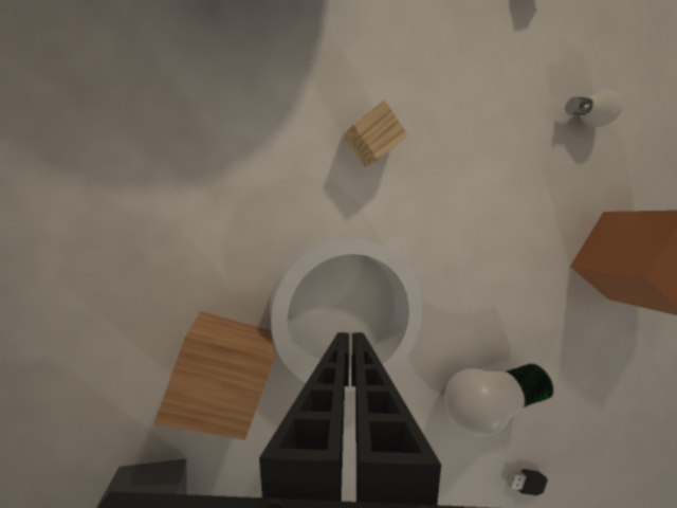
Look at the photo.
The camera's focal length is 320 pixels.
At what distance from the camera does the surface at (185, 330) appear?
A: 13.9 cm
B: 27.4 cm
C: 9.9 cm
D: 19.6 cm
D

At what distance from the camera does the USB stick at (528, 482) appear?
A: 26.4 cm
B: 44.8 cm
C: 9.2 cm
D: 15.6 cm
A

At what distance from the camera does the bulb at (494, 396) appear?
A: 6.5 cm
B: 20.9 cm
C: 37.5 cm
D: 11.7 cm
B

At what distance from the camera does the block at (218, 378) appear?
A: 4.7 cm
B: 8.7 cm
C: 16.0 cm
C

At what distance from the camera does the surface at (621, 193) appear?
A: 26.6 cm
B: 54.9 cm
A

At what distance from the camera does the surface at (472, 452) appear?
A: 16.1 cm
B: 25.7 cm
B

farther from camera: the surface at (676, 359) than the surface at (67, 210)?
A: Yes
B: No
A

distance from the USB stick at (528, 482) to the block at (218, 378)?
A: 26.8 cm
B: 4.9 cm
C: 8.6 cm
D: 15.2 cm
A

